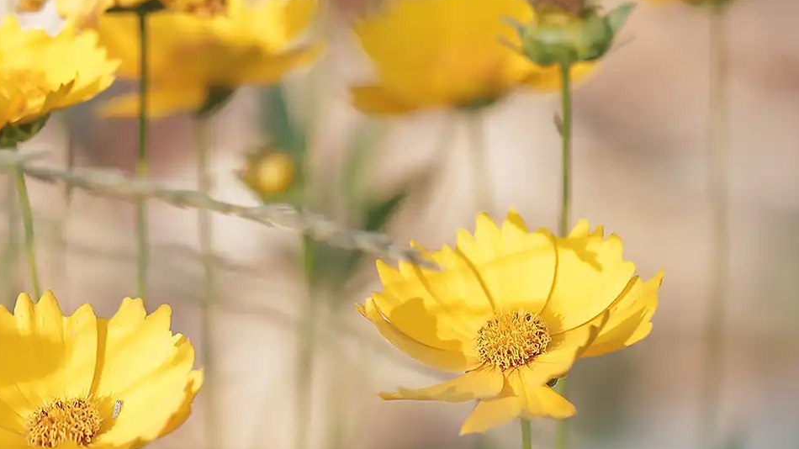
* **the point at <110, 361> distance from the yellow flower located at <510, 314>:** 0.070 m
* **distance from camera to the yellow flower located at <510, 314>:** 0.332 m
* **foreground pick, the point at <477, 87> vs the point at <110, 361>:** The point at <110, 361>
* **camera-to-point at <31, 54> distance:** 0.362 m
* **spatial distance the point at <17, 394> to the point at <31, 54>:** 0.075 m
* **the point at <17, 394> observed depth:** 0.322 m
